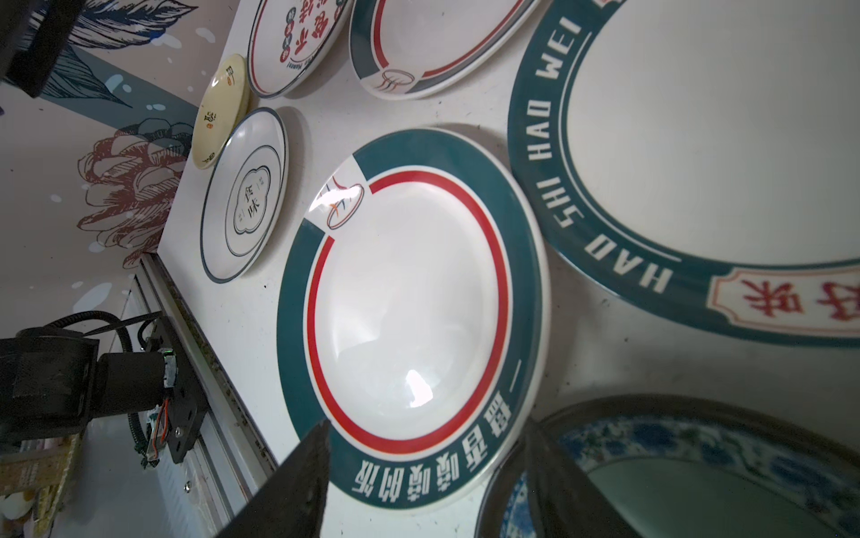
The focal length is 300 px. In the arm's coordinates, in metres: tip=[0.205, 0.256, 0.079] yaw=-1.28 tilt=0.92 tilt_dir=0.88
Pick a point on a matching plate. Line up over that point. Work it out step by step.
Matching plate: pixel (413, 303)
Going straight down, the gripper lands at: (492, 411)
Error right in the picture ~ -0.055 m
Error up in the picture ~ 0.051 m
Picture right, in the arm's axes = (cos(yaw), sin(yaw)) = (cos(-1.28), sin(-1.28)) = (0.287, -0.958)
Picture up, in the arm's axes = (-sin(yaw), cos(yaw)) = (0.958, 0.287)
Move = error right * picture right + error up * picture up = -0.055 * (0.287, -0.958) + 0.051 * (0.958, 0.287) = (0.033, 0.067) m
Goal = tip + move = (0.205, 0.256) + (0.033, 0.067) = (0.238, 0.323) m
Length of the move = sqrt(0.033**2 + 0.067**2) = 0.075 m
Lined up already (within 0.02 m)? 0.075 >= 0.02, so no
